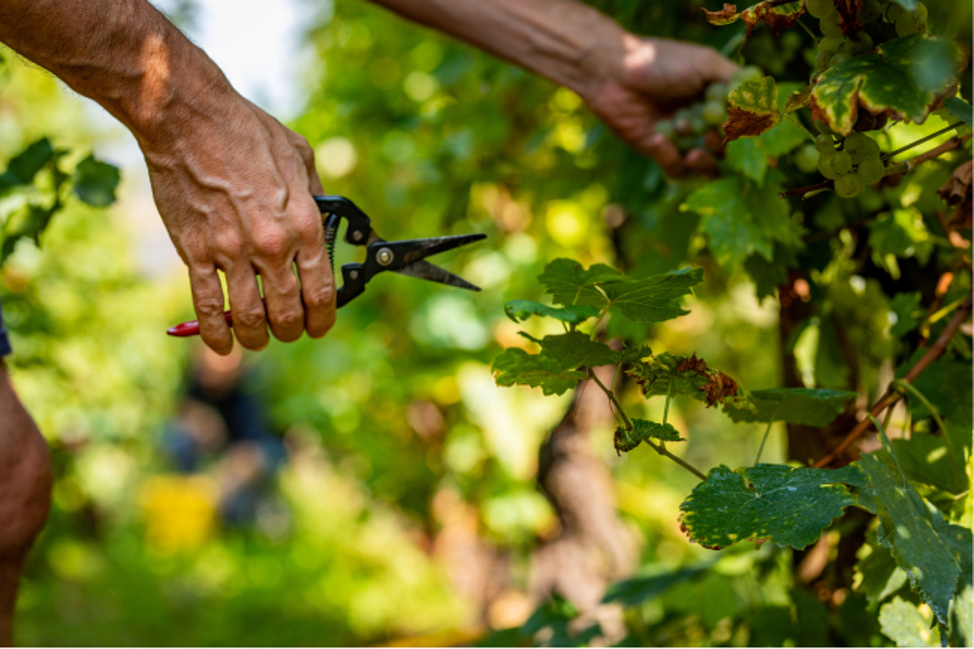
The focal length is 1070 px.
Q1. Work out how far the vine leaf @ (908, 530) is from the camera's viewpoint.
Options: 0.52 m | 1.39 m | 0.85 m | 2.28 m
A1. 0.52 m

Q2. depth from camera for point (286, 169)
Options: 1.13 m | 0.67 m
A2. 0.67 m

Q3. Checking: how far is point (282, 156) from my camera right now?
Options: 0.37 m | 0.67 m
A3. 0.67 m

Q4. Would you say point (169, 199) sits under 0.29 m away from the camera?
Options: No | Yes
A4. No

